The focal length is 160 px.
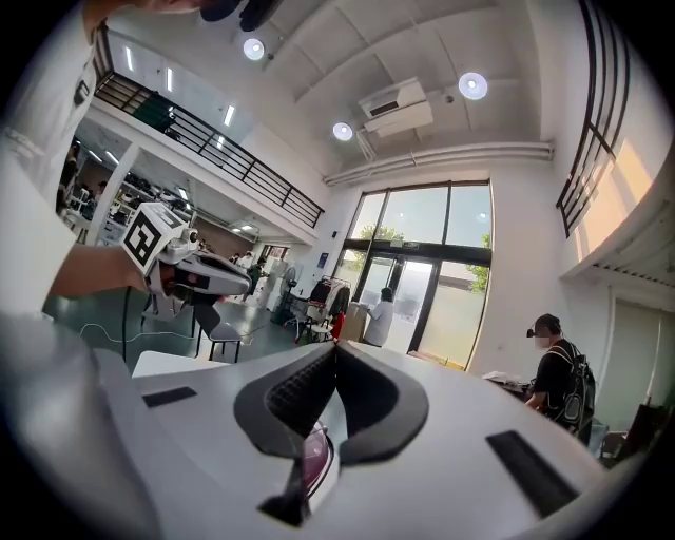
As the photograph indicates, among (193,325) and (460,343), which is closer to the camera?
(193,325)

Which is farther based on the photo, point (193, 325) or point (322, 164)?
point (322, 164)

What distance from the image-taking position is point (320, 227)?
5.20 m

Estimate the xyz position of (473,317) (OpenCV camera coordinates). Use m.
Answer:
(2.242, 0.889, 2.108)

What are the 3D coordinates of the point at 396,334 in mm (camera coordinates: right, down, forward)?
(1150, 1387, 2891)

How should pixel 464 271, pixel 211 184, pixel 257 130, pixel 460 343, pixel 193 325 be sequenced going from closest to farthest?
pixel 193 325, pixel 460 343, pixel 464 271, pixel 211 184, pixel 257 130

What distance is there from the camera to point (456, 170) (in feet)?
9.24

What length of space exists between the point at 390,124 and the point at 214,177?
428.8 centimetres

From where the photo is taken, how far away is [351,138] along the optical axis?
161.24 inches

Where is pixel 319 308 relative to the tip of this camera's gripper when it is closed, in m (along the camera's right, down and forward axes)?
(-0.388, 0.896, 3.242)

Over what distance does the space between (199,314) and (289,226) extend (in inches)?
141.15

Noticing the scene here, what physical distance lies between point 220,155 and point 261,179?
126.6 cm

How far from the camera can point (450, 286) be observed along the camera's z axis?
2.53m

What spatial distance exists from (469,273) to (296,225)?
440.7 cm

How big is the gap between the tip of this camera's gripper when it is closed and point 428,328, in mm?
3134

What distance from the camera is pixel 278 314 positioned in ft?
13.01

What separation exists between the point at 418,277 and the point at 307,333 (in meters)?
2.60

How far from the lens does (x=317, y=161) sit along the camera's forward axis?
4.92 m

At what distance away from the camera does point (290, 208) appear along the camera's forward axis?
4.57 meters

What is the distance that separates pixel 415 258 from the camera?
124.24 inches

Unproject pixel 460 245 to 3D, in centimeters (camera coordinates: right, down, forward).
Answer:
(235.9, -36.7, 262.2)

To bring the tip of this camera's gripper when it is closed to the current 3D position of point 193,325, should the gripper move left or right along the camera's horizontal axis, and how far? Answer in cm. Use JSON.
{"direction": "left", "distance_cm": 179.4}

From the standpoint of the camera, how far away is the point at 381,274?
3.54 m

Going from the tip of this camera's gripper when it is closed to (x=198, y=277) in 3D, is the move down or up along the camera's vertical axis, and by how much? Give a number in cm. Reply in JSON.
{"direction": "up", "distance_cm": 3.7}

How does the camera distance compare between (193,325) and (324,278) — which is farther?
(324,278)

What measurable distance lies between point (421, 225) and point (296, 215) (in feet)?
11.62

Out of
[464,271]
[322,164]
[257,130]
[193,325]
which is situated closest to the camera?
[193,325]
